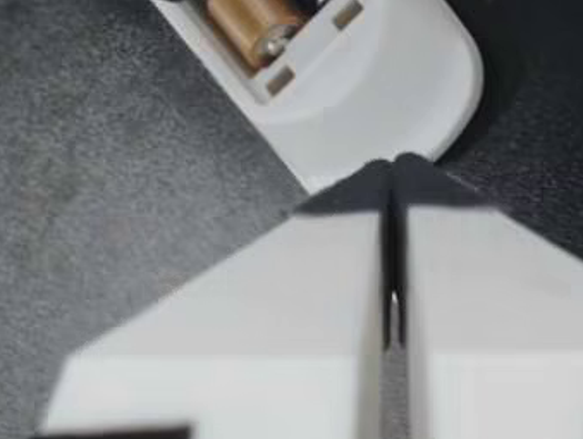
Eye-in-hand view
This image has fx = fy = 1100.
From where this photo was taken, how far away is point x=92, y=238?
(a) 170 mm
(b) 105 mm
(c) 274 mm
c
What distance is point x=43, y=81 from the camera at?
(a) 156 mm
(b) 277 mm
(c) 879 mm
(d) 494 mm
b
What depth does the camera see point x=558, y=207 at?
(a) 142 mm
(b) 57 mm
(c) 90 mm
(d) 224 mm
d
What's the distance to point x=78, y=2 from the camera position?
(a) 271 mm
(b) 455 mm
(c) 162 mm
a
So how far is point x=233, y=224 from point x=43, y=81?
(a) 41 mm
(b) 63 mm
b
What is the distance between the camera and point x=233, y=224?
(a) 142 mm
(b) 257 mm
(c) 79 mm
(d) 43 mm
b
